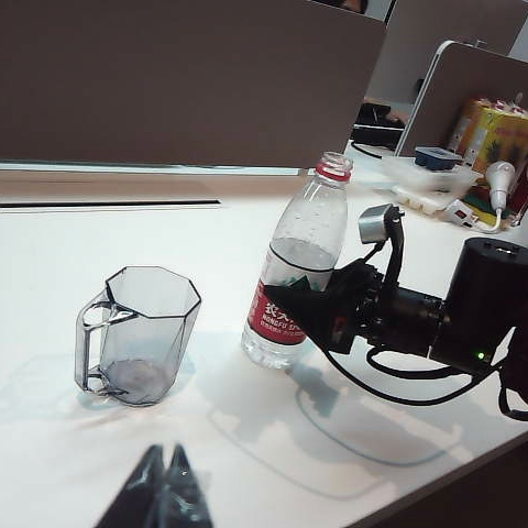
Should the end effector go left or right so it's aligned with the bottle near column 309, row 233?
right
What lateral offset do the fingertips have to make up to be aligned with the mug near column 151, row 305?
5.3cm left
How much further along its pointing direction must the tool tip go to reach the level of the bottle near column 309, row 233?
~35.9cm
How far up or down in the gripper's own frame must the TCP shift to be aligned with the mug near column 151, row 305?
17.6cm down
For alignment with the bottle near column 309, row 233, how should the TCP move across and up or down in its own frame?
9.4cm right / 12.1cm down
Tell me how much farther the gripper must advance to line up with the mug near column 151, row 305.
~32.0cm
